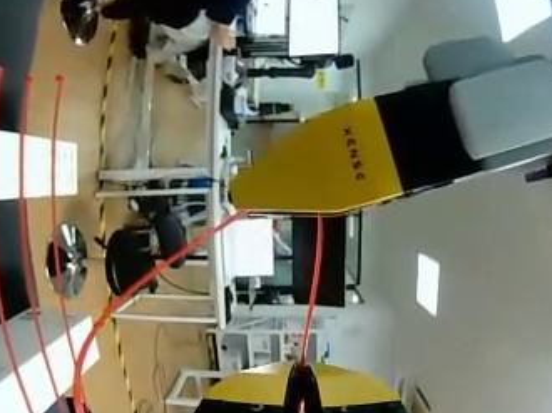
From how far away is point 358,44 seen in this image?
5.165 metres

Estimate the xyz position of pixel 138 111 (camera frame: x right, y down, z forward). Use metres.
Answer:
(-1.029, -0.702, 2.412)

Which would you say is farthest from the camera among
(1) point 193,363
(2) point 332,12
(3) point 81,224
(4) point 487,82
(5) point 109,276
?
(1) point 193,363

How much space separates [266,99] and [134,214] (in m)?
3.870

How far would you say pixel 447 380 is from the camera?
2.814 m

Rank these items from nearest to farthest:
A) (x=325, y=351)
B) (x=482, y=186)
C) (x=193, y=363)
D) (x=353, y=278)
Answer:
(x=482, y=186), (x=193, y=363), (x=325, y=351), (x=353, y=278)

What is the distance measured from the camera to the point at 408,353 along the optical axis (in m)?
3.918

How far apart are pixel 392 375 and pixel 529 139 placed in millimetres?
5216

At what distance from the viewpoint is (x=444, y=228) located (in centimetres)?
320.4

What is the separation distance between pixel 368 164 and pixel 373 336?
5210mm

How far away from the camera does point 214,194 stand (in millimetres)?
1835

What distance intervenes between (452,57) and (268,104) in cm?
528.5

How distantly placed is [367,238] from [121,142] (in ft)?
15.973

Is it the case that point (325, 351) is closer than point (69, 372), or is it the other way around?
point (69, 372)

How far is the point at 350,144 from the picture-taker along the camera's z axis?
88mm

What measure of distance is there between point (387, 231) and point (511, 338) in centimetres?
316.3

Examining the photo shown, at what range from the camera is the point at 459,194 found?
289.6cm

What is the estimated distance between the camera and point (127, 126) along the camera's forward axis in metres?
2.266

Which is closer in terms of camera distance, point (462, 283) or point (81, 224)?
point (81, 224)

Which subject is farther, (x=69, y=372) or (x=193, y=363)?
(x=193, y=363)

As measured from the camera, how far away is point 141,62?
2375 millimetres

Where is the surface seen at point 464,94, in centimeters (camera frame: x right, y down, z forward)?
(4.6, -2.8, 7.6)

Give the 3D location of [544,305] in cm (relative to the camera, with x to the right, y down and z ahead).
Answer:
(159.8, 59.4, 160.5)
